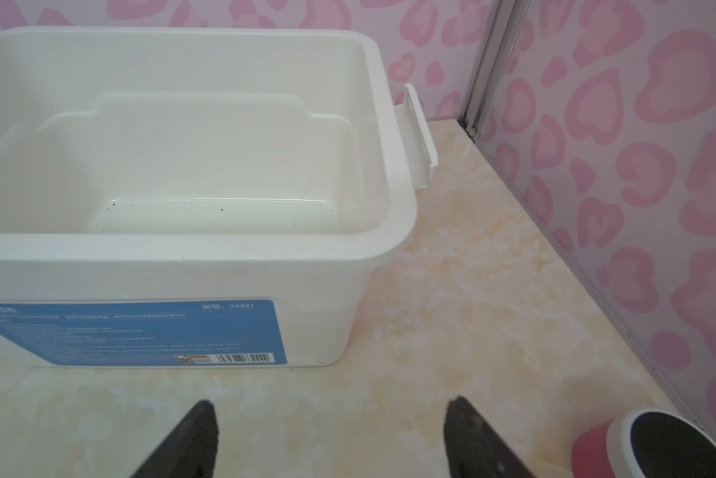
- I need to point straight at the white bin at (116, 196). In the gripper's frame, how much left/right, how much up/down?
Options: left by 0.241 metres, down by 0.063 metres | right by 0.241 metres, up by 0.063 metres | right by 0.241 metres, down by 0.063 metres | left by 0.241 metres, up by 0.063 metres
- left by 0.241 metres, down by 0.063 metres
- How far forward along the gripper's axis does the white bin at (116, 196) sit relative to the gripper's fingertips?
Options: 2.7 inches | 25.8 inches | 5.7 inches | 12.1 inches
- 12.1 inches
